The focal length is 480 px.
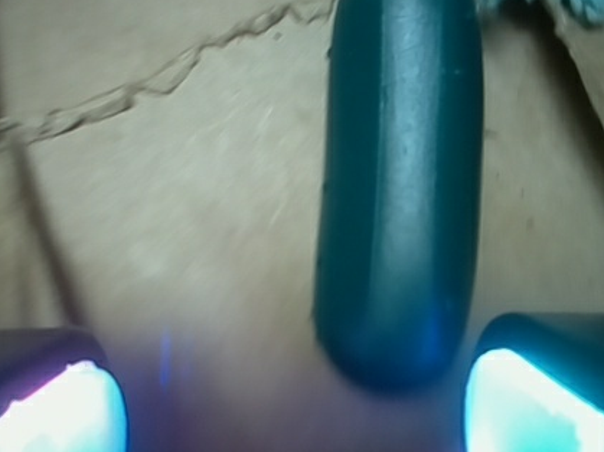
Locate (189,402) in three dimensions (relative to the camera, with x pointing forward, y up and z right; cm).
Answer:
(8.5, -3.2, -2.0)

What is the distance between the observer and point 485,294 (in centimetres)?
8.9

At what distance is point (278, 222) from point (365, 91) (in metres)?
0.029

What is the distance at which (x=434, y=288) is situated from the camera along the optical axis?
0.243ft

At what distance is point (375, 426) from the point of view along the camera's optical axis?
3.38 inches

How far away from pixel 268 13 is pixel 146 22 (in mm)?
25

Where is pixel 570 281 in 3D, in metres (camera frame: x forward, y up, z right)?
(0.089, -0.010, 0.050)

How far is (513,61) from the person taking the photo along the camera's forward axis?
0.093m

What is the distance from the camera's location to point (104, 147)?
0.089m

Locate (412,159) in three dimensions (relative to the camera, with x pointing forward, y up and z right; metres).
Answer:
(0.074, 0.010, 0.017)

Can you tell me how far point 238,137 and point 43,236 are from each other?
0.041 metres

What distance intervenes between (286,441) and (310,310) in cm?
2.3

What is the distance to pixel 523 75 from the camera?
3.64 inches

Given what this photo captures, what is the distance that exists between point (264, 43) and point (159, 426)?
0.075 m

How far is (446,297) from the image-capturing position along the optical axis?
75 millimetres

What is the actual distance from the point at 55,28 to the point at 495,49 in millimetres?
89

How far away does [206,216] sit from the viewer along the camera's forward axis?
8.9cm

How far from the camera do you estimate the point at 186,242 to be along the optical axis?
88mm
